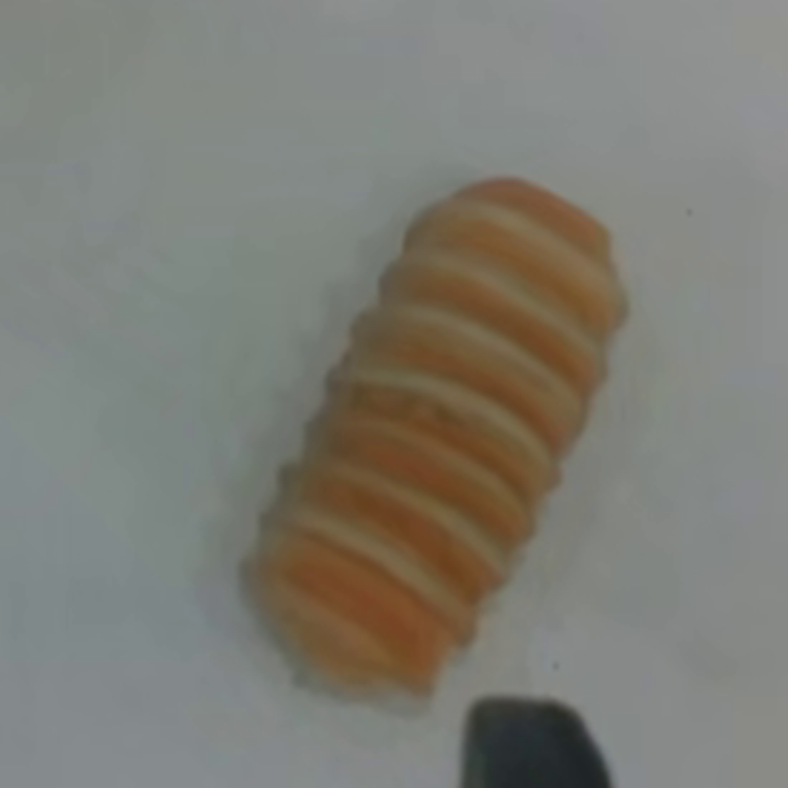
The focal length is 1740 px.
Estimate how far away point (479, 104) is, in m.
0.518
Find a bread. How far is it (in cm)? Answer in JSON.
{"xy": [402, 517], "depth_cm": 41.6}
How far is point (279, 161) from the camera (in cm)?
50.7
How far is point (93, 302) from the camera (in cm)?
48.4
